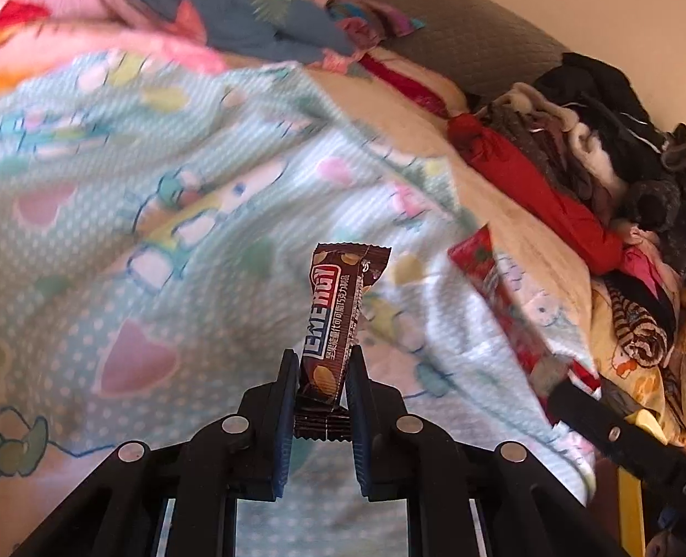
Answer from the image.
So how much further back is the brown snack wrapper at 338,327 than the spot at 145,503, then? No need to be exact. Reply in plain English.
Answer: Depth difference is 6 centimeters.
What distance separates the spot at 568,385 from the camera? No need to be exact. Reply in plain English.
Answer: I'd estimate 13 centimeters.
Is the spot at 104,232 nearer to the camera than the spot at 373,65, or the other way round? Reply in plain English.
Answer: Should be the spot at 104,232.
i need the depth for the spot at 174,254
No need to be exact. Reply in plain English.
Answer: Approximately 13 centimeters.
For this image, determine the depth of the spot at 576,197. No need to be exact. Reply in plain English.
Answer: Roughly 70 centimeters.
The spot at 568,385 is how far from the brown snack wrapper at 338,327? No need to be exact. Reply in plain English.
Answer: It comes to 11 centimeters.
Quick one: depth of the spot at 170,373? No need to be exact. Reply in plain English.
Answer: It's 11 centimeters away.
